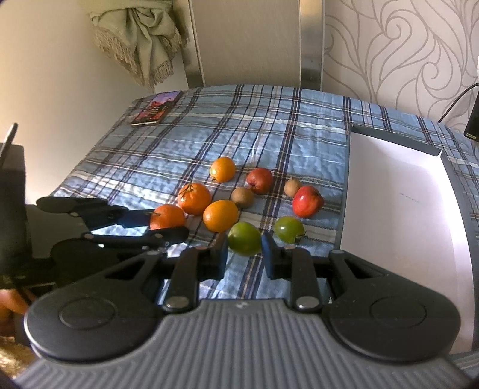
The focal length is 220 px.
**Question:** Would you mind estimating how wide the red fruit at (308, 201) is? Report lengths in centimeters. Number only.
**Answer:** 3.4

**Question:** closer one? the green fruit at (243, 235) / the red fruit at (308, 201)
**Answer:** green fruit

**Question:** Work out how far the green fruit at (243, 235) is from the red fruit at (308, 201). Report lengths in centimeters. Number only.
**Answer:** 10.3

